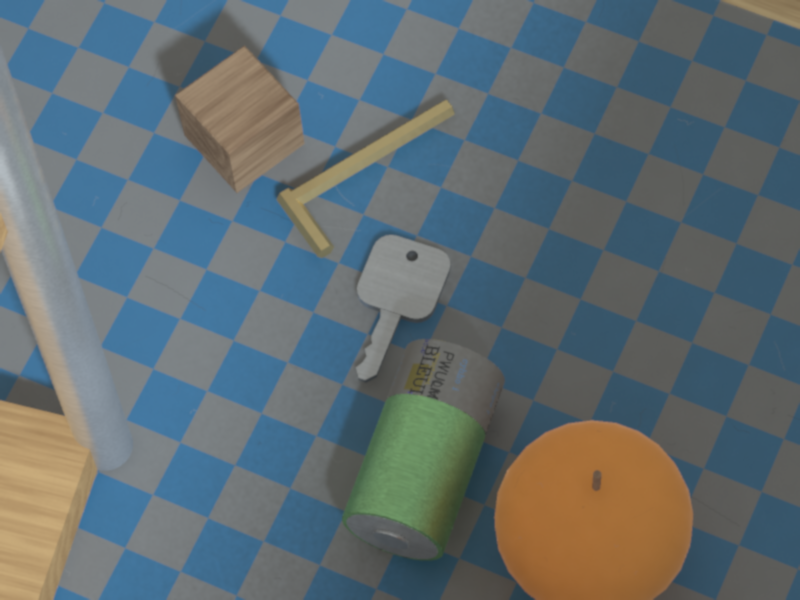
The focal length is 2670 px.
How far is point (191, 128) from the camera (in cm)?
88.4
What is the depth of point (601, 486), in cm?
78.1
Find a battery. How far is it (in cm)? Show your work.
Pixel: (424, 449)
Edge pixels: (386, 551), (463, 347)
Span in pixels = sqrt((463 - 386)^2 + (551 - 347)^2) = 218 px
Physical span: about 6.8 cm
Distance from the camera = focal length * physical span / span in pixels = 2670 * 6.8 / 218 = 83.3 cm
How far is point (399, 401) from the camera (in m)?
0.823
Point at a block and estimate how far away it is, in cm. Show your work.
Pixel: (240, 119)
Edge pixels: (207, 72), (274, 164)
Span in pixels = sqrt((274 - 207)^2 + (164 - 72)^2) = 114 px
Physical span: about 3.9 cm
Distance from the camera = focal length * physical span / span in pixels = 2670 * 3.9 / 114 = 91.3 cm
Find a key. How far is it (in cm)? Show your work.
Pixel: (398, 291)
Edge pixels: (359, 299), (418, 322)
Span in pixels = sqrt((418 - 359)^2 + (322 - 299)^2) = 63 px
Physical span: about 2.1 cm
Distance from the camera = focal length * physical span / span in pixels = 2670 * 2.1 / 63 = 89.0 cm
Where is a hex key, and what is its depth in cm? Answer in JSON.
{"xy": [348, 169], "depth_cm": 88.5}
